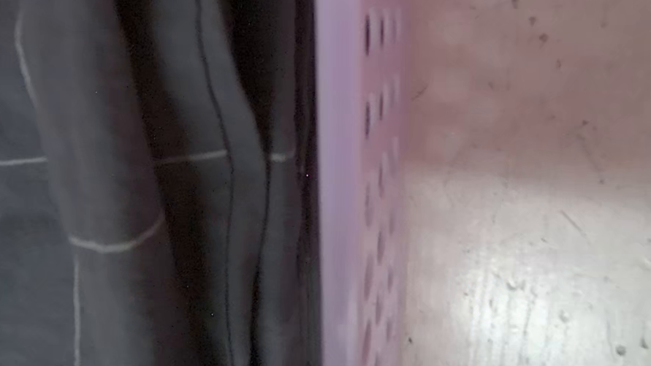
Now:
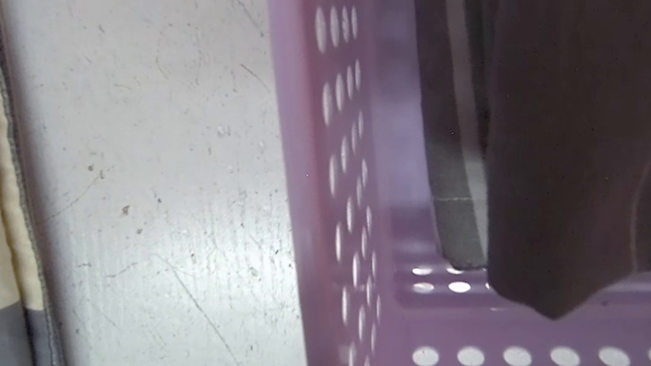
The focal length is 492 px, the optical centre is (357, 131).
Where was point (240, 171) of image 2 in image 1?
[519, 332]
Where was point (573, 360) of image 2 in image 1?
out of view
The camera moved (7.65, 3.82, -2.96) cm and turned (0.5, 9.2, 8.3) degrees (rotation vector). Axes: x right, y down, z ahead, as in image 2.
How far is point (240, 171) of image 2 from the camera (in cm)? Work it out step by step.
Same point in image 1: (519, 332)
Lens distortion: small, but non-square pixels can throw off triangulation
Estimated depth: about 18.5 cm
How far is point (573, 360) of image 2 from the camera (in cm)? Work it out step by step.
Same point in image 1: out of view, so can't triangulate
Estimated depth: about 15.1 cm
